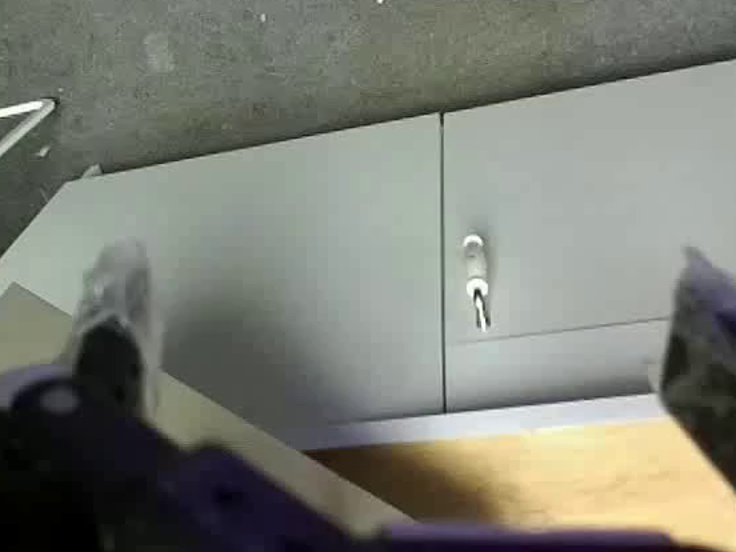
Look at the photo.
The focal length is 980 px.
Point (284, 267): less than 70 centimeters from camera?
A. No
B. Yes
A. No
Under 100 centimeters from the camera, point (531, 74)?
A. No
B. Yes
A. No
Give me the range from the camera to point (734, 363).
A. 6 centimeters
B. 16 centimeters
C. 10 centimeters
B. 16 centimeters
